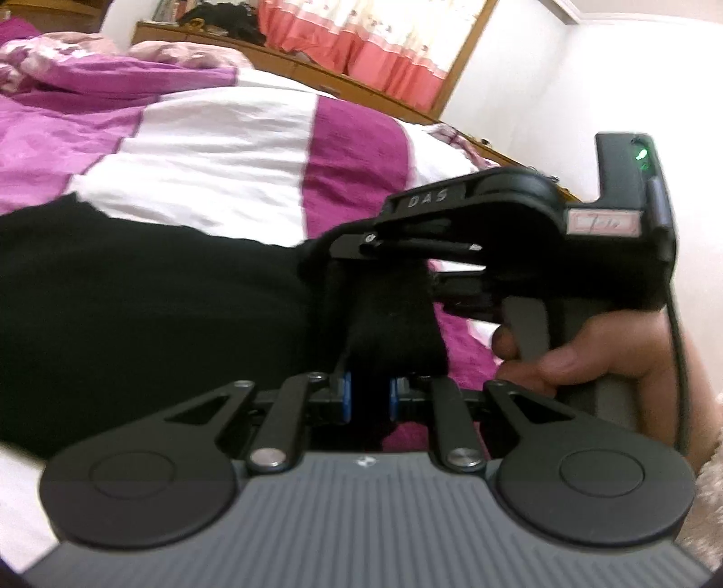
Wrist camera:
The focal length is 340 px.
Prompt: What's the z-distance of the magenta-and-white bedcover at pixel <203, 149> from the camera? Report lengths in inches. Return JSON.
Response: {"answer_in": 17.6}

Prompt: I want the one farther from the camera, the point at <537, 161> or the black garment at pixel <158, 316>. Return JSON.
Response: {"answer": "point at <537, 161>"}

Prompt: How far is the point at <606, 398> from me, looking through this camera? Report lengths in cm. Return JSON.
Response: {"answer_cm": 11.6}

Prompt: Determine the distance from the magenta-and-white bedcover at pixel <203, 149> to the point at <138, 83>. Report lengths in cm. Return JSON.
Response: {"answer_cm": 24.3}

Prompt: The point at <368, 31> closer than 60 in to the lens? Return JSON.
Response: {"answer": false}

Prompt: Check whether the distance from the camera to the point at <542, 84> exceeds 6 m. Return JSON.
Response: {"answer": false}

